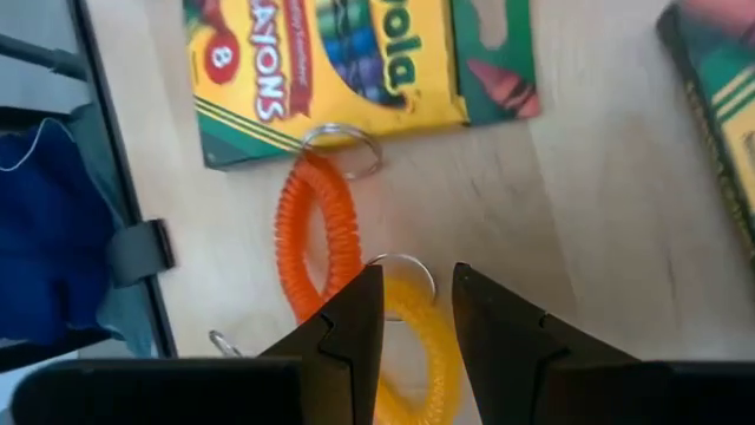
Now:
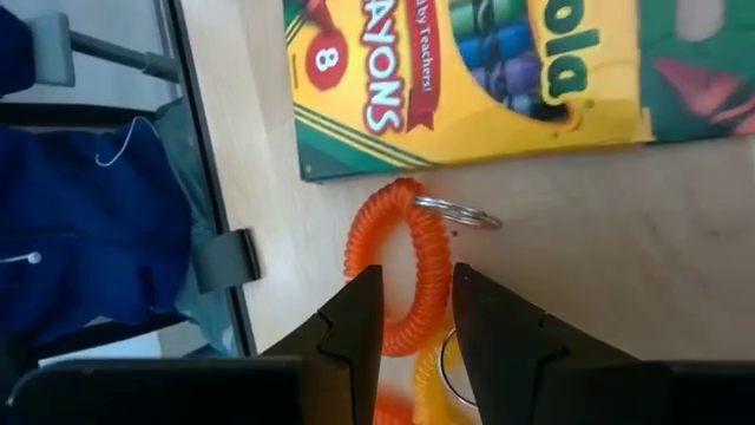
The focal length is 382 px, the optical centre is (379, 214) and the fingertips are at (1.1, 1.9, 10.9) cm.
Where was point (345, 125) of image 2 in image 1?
[240, 115]
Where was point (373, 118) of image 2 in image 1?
[262, 108]
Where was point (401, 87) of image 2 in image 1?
[283, 82]
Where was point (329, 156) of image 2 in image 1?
[229, 144]
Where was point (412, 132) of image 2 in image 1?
[293, 120]
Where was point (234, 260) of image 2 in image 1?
[147, 250]
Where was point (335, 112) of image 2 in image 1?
[231, 104]
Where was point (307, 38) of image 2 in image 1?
[204, 38]
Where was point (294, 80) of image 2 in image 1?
[195, 76]
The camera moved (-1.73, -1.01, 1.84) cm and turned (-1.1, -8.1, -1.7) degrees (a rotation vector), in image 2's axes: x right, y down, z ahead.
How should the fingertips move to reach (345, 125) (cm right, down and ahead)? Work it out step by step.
Match in image 1: (240, 115)
Lens distortion: small
With the camera's turn undone = (240, 115) rotated by (1.1, 8.1, 1.7) degrees = (301, 108)
Parallax in x = 301 − 345 = -44 px
Pixels from centre = 301 − 379 = -78 px
Depth = (focal length × move right − pixels from centre × move ahead) / parallax = (382 × (-1.73) − (-78) × 1.84) / (-44) = (-660.86 − (-143.52)) / (-44) = -517.34 / (-44) = 11.8 cm
Right of the camera = (x − centre x) × depth / focal length = (345 − 379) × 11.8 / 382 = -1.1 cm
Down from the camera = (y − centre y) × depth / focal length = (125 − 214) × 11.8 / 382 = -2.7 cm
From the fingertips = (right, down, depth) − fingertips = (-1.1, -2.7, 11.8) − (1.1, 1.9, 10.9) = (-2.2, -4.6, 0.9) cm
If I closed now, would that point be between the fingertips? no
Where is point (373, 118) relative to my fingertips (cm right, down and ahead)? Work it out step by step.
Match in image 1: (262, 108)
Lens distortion: small
With the camera's turn undone = (262, 108) rotated by (1.1, 8.1, 1.7) degrees = (322, 101)
Parallax in x = 322 − 373 = -51 px
Pixels from centre = 322 − 379 = -57 px
Depth = (focal length × move right − pixels from centre × move ahead) / parallax = (382 × (-1.73) − (-57) × 1.84) / (-51) = (-660.86 − (-104.88)) / (-51) = -555.98 / (-51) = 10.9 cm
Right of the camera = (x − centre x) × depth / focal length = (373 − 379) × 10.9 / 382 = -0.2 cm
Down from the camera = (y − centre y) × depth / focal length = (118 − 214) × 10.9 / 382 = -2.7 cm
From the fingertips = (right, down, depth) − fingertips = (-0.2, -2.7, 10.9) − (1.1, 1.9, 10.9) = (-1.3, -4.6, 0.0) cm
If I closed now, would that point be between the fingertips? no
